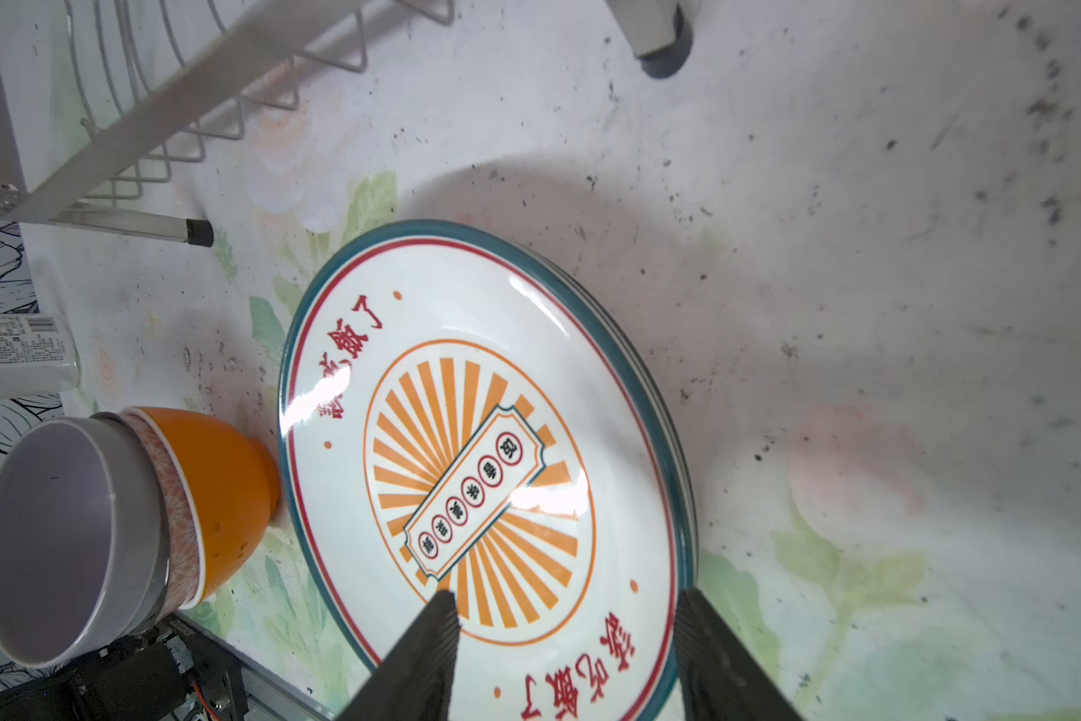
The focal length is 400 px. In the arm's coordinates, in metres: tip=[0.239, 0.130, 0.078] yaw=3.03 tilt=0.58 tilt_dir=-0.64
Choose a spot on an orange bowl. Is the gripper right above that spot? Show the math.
Orange bowl: at (230, 487)
Going straight down, the gripper lands at: (624, 528)
Offset right in the image ≈ -0.237 m
Offset up in the image ≈ -0.033 m (measured parallel to the ground, though from here the point appears above the landing spot)
Image right, in the arm's axes = (cos(yaw), sin(yaw)) = (cos(3.03), sin(3.03)) = (-0.994, 0.111)
Image up, in the arm's axes = (-sin(yaw), cos(yaw)) = (-0.111, -0.994)
Move = offset right × image right + offset up × image up = -0.237 × (-0.994, 0.111) + (-0.033) × (-0.111, -0.994) = (0.239, 0.006) m
Goal = tip + move = (0.239, 0.130) + (0.239, 0.006) = (0.478, 0.136) m
Distance to move = √(0.239² + 0.006²) = 0.239 m
Lined up (within 0.02 m)? 0.239 ≥ 0.02, so no
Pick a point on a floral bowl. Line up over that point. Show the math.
Floral bowl: at (181, 499)
Going straight down, the gripper lands at: (624, 528)
Offset right in the image ≈ -0.230 m
Offset up in the image ≈ -0.028 m (measured parallel to the ground, though from here the point appears above the landing spot)
Image right, in the arm's axes = (cos(yaw), sin(yaw)) = (cos(3.03), sin(3.03)) = (-0.994, 0.111)
Image up, in the arm's axes = (-sin(yaw), cos(yaw)) = (-0.111, -0.994)
Move = offset right × image right + offset up × image up = -0.230 × (-0.994, 0.111) + (-0.028) × (-0.111, -0.994) = (0.232, 0.002) m
Goal = tip + move = (0.239, 0.130) + (0.232, 0.002) = (0.471, 0.132) m
Distance to move = √(0.232² + 0.002²) = 0.232 m
Already lined up (within 0.02 m)? 0.232 ≥ 0.02, so no
